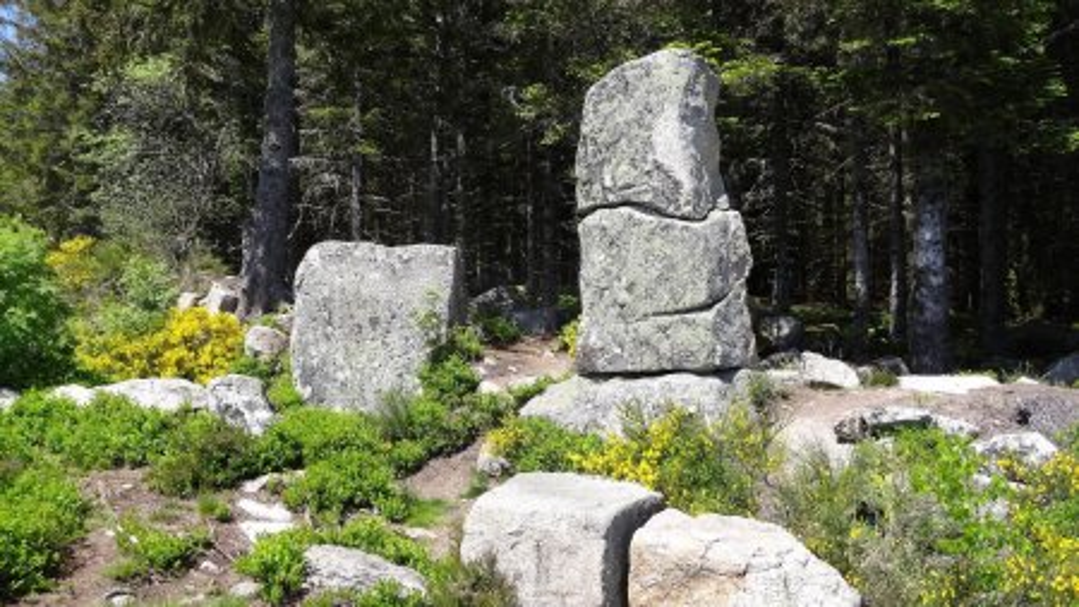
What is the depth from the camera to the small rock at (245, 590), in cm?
748.6
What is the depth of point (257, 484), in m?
9.969
